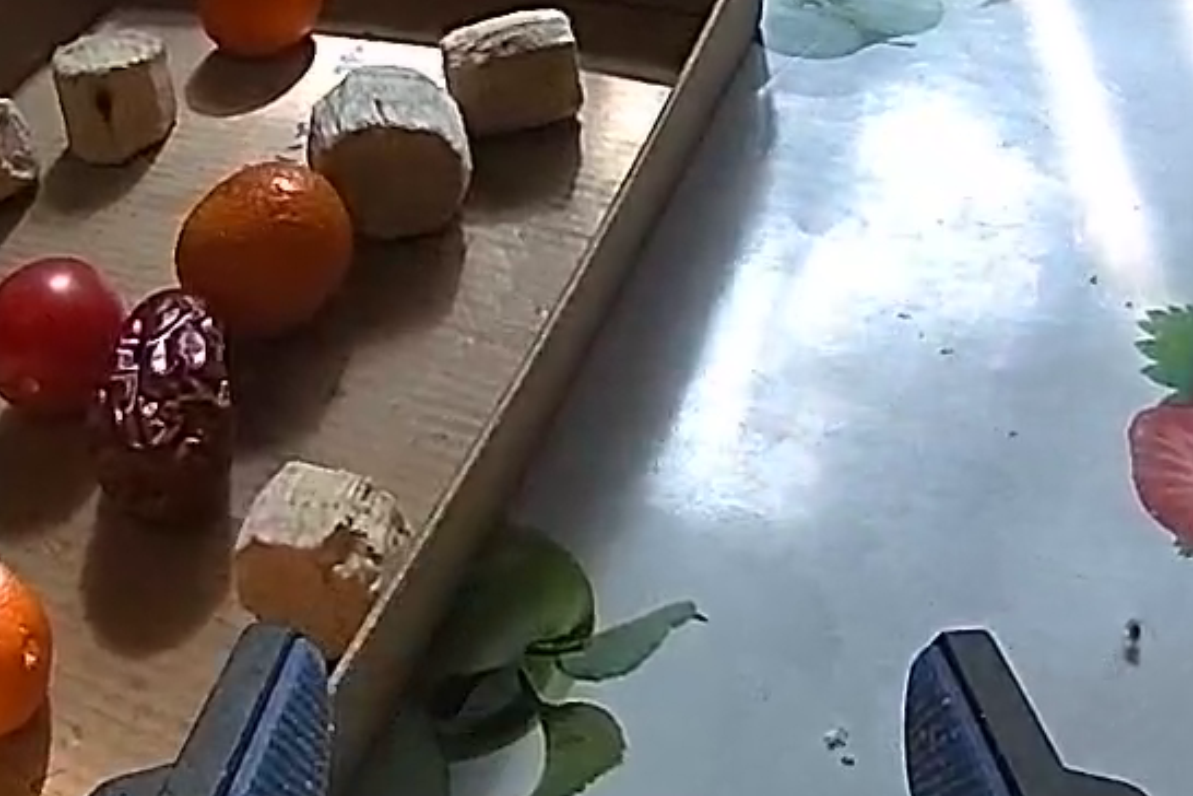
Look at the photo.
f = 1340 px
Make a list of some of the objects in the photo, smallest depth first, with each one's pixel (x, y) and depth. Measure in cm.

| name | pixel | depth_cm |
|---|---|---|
| red date | [162, 410] | 21.5 |
| orange fruit | [269, 246] | 24.5 |

